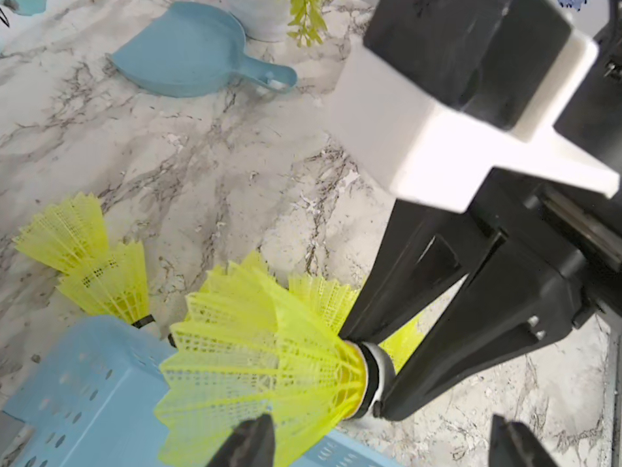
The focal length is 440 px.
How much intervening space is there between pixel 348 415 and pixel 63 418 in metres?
0.25

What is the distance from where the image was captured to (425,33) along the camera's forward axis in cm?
8.1

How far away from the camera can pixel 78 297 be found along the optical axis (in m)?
0.38

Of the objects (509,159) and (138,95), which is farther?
(138,95)

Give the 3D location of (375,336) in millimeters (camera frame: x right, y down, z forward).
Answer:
(25, 35, 167)

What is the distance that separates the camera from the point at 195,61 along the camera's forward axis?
1.731 ft

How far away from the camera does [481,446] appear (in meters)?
0.37

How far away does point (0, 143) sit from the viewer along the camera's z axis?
0.46m

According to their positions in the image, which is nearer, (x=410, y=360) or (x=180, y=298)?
(x=410, y=360)

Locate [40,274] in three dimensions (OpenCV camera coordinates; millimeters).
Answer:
(-218, 29, 408)

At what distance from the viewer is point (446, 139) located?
0.276 feet

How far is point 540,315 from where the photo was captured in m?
0.13

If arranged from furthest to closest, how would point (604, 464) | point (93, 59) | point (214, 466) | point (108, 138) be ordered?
point (93, 59)
point (108, 138)
point (604, 464)
point (214, 466)

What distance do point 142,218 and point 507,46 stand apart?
0.41 m

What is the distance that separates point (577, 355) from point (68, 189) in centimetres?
50.8

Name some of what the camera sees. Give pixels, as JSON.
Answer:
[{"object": "held shuttlecock", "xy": [260, 365]}]

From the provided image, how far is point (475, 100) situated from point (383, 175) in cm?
2.3

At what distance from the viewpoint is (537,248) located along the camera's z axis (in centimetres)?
13.0
